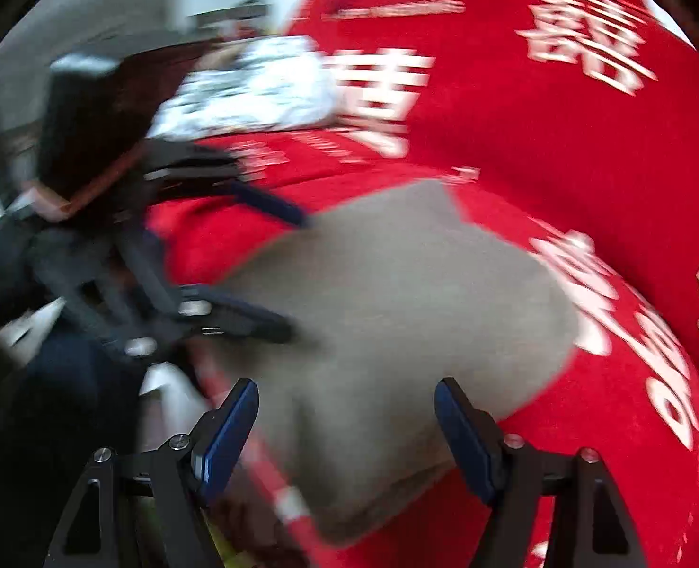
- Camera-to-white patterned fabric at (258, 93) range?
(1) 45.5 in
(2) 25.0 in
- 2
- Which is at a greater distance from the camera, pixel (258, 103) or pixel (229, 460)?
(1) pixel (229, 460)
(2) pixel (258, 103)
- 2
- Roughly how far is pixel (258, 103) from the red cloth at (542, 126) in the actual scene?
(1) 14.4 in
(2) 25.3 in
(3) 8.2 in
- 2
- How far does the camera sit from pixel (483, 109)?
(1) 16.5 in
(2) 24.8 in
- 1
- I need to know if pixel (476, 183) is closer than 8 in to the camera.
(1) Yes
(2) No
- 2
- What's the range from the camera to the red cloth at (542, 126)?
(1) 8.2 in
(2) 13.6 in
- 2
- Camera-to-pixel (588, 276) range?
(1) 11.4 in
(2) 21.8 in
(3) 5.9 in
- 1
